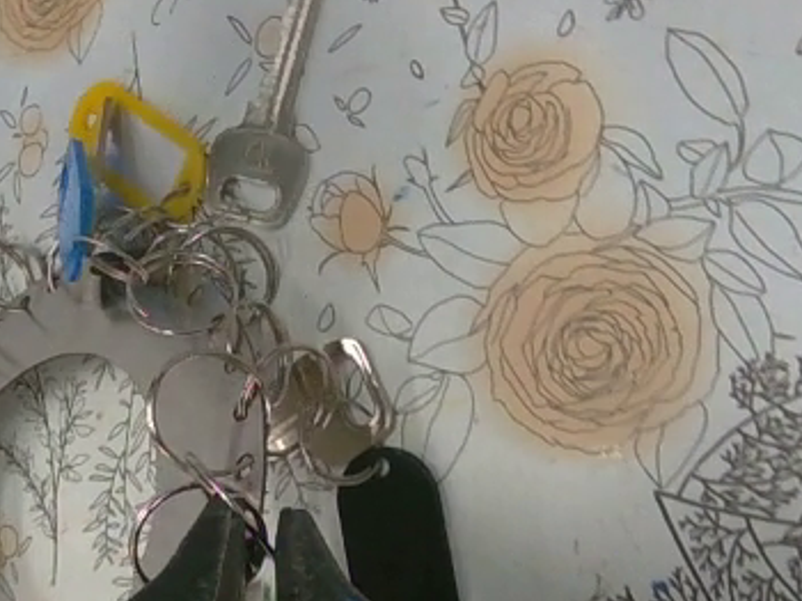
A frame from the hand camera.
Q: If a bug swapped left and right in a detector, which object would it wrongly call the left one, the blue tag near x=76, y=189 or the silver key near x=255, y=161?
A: the silver key
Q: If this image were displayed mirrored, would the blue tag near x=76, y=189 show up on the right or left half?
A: right
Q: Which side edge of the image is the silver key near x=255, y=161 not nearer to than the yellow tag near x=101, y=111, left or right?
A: left
